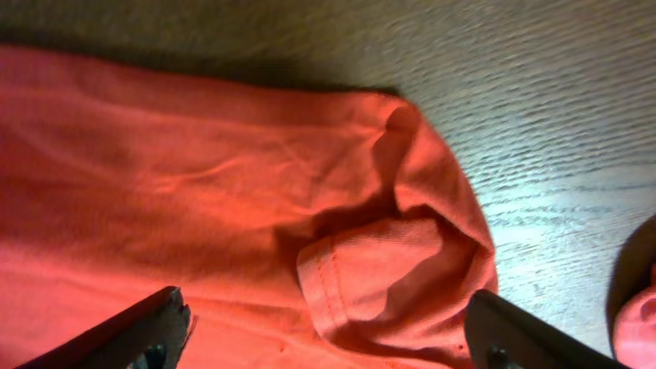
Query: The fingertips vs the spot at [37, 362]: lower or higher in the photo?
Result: Higher
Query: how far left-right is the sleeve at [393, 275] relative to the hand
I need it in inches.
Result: 1.1 in to the right
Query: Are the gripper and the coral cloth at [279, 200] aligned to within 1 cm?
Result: No
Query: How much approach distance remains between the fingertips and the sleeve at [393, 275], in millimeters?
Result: 33 mm
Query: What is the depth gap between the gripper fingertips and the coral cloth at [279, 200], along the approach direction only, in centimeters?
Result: 4.4 cm
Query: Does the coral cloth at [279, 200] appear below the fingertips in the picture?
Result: No
